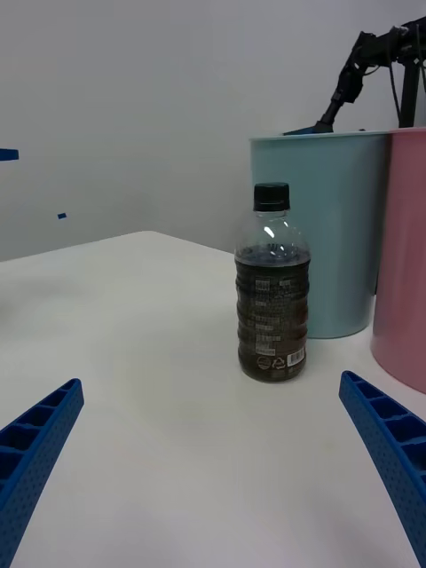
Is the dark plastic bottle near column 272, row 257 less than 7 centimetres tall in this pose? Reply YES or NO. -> NO
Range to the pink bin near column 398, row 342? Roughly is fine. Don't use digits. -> thirty-two centimetres
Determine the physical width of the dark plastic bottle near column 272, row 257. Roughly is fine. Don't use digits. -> six centimetres
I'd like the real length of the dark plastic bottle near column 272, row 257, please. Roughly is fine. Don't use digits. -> eighteen centimetres
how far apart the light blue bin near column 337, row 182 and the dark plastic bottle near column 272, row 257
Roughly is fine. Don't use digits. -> eleven centimetres
